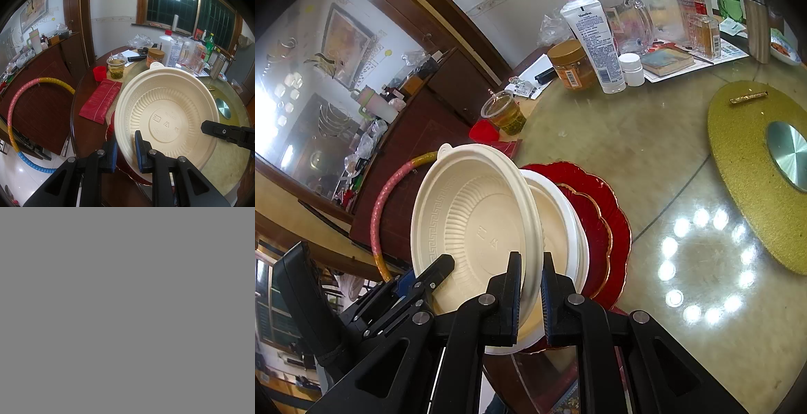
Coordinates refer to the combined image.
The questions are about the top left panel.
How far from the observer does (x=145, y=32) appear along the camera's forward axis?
1173 millimetres

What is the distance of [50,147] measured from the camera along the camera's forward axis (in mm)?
734

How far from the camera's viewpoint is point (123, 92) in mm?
116

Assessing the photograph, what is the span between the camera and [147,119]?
144 mm

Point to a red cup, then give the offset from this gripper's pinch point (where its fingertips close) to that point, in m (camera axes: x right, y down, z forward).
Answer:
(99, 73), offset (-0.103, -0.166, 0.222)

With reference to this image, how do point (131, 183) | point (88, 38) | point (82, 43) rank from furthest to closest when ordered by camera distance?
point (88, 38), point (82, 43), point (131, 183)

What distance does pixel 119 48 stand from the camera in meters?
0.587

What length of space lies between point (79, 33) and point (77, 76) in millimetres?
632

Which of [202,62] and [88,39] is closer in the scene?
[202,62]

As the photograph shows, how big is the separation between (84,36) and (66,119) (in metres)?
1.252

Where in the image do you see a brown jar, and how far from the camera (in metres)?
[155,58], 0.338 metres

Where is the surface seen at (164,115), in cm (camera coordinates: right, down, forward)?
(5.9, 1.2, 14.6)

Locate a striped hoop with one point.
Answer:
(14, 102)

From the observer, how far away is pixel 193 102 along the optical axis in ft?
0.429

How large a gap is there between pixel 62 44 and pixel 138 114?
115.1cm

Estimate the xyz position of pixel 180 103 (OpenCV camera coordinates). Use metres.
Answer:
(0.089, -0.007, 0.145)

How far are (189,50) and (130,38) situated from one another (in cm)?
125.2

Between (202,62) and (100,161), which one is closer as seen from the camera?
(100,161)

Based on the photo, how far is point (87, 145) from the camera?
228 millimetres

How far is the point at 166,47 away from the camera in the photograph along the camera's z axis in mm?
308

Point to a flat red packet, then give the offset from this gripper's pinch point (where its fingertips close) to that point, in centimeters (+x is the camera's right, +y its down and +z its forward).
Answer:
[101,100], offset (-7.5, -5.7, 16.5)
